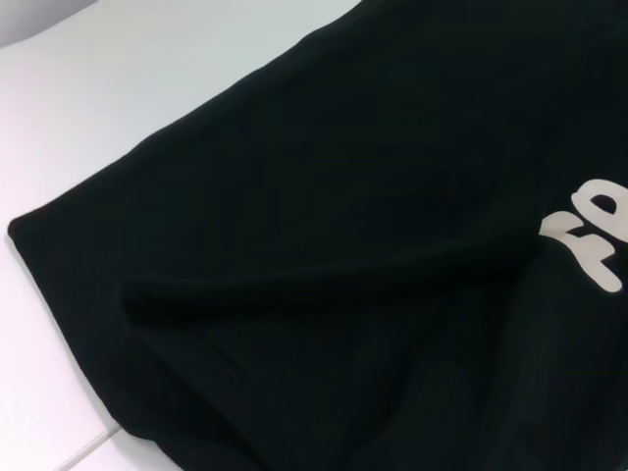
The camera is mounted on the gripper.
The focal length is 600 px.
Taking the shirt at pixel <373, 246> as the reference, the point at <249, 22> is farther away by 230 mm.
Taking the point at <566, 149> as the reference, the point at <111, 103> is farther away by 176 mm.
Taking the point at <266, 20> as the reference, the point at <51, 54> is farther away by 81 mm.
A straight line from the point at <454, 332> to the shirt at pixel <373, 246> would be 66 mm long.
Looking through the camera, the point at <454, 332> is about 270 mm away.
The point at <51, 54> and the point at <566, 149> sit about 515 mm from each other.
